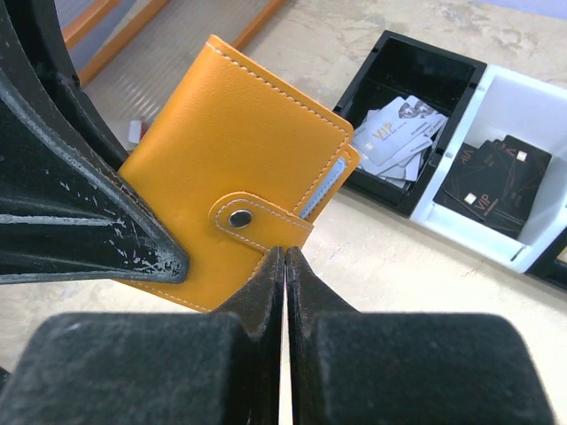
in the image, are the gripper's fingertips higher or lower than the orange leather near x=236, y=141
lower

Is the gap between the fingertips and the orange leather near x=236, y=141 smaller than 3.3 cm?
no

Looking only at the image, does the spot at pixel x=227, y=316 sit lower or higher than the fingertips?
lower

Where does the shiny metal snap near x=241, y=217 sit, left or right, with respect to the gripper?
left

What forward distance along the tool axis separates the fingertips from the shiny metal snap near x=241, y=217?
6 mm

